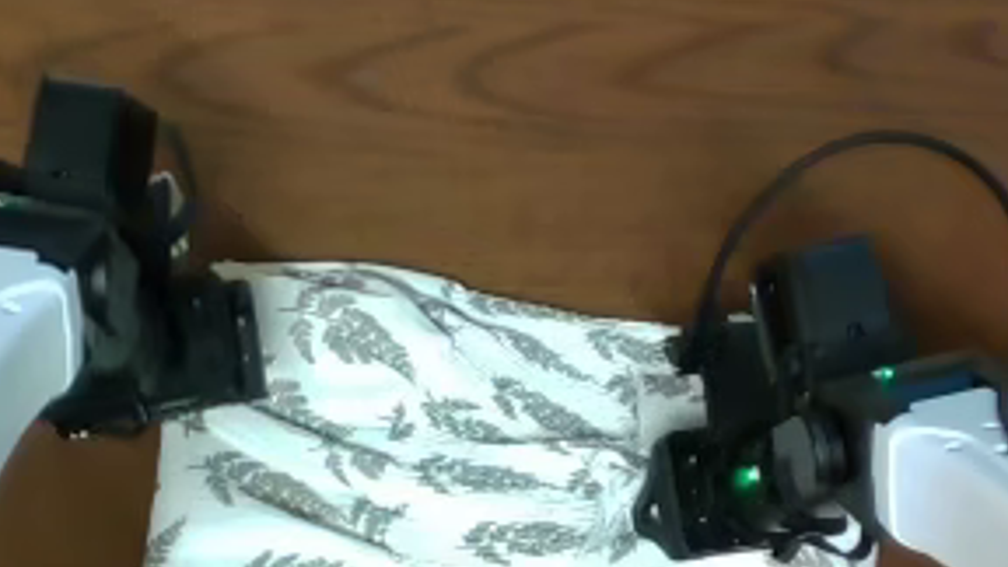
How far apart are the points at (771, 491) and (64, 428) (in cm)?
37.3
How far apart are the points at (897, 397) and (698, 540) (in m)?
0.184
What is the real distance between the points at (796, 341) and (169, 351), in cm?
30.7
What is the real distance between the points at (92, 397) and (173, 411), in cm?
4.2
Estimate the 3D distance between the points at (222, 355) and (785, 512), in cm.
29.4
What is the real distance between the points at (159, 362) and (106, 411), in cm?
4.9
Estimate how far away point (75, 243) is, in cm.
63.9
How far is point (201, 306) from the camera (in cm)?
82.3
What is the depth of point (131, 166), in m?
0.739
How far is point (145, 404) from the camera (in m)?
0.824
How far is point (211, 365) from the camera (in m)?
0.818
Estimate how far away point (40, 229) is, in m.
0.646
